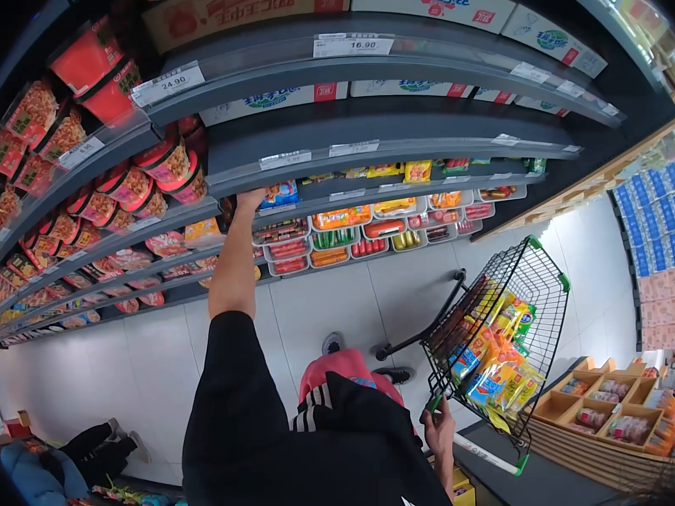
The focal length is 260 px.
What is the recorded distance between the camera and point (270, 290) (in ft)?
4.826

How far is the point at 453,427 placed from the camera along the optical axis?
1.539ft

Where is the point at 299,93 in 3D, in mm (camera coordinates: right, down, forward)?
(-87, -352, 493)

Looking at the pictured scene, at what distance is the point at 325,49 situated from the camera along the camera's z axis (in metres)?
0.246

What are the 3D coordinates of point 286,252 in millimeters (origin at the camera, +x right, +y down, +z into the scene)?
(-226, -3, 1140)

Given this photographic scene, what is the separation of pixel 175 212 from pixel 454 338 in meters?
0.950

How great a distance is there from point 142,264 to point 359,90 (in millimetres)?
859

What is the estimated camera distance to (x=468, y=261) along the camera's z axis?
5.113ft

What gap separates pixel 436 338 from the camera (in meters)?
1.023

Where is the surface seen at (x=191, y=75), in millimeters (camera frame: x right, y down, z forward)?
(-176, -213, 220)

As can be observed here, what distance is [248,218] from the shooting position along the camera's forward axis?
511 mm

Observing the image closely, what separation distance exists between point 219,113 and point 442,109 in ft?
1.866

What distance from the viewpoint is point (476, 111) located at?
1.997ft

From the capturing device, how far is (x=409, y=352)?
1384 mm

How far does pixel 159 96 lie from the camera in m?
0.227
